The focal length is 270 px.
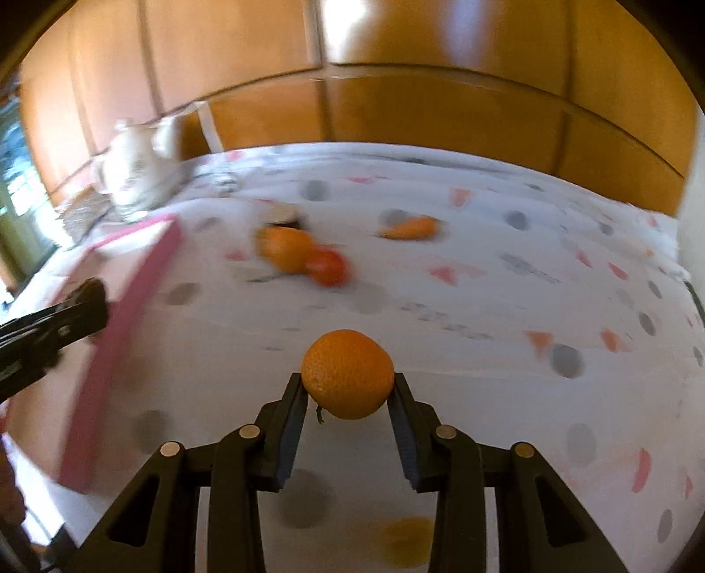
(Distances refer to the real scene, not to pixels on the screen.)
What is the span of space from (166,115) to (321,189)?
0.463 m

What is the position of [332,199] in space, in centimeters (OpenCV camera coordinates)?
(-1.5, -12.0, 28.6)

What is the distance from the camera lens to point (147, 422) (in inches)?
5.05

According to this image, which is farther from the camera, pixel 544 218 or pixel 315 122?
pixel 315 122

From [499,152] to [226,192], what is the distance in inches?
16.79

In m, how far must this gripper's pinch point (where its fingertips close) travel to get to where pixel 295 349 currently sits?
0.050

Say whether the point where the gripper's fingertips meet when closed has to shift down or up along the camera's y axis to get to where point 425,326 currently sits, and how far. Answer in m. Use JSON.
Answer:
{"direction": "up", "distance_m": 0.024}

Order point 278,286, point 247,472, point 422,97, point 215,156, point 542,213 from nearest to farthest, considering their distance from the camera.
point 247,472, point 278,286, point 542,213, point 422,97, point 215,156

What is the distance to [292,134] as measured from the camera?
39.2cm

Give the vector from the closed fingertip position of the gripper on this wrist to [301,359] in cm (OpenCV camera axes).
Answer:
(-2.9, -0.5, 3.3)

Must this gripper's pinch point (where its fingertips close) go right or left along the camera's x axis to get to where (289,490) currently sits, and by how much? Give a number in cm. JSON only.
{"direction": "left", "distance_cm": 2.9}

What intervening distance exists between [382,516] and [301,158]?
1.482 feet

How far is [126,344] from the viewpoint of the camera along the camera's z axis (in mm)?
169

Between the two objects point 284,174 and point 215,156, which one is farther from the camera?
point 215,156

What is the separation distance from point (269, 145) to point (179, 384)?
17.08 inches

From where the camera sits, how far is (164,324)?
7.16 inches

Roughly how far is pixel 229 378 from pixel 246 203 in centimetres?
21.8

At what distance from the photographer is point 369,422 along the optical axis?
134mm

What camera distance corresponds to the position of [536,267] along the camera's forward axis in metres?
0.208

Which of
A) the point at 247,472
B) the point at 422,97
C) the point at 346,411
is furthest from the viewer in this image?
the point at 422,97

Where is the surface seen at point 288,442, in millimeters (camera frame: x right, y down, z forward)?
(-19, 45, 80)

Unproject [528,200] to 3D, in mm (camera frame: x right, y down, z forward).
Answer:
(206, -121, 239)

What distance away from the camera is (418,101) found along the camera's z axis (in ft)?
1.012

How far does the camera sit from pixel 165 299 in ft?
0.659

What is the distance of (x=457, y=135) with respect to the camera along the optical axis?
1.086ft

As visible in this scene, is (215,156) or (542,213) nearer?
(542,213)

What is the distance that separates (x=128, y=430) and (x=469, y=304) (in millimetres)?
258
